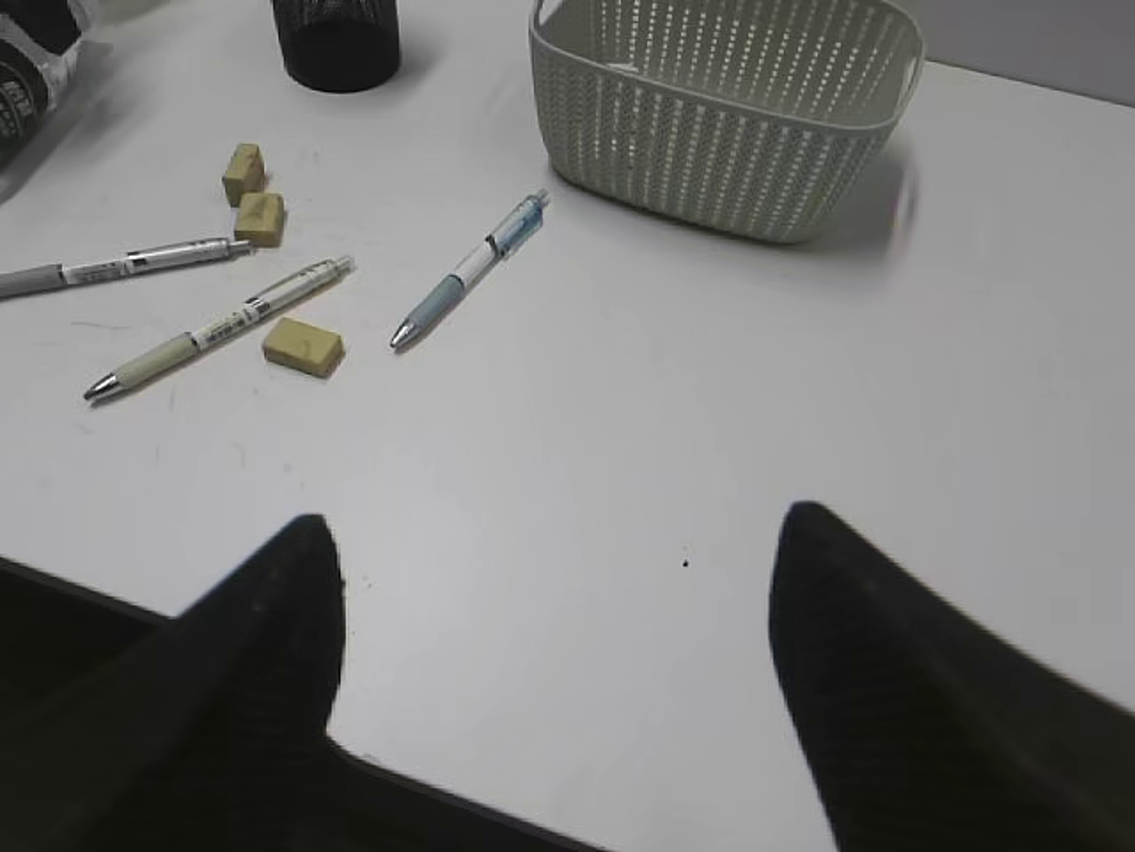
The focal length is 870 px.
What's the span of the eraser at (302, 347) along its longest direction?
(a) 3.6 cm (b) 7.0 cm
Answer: a
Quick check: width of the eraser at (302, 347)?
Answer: 2.1 cm
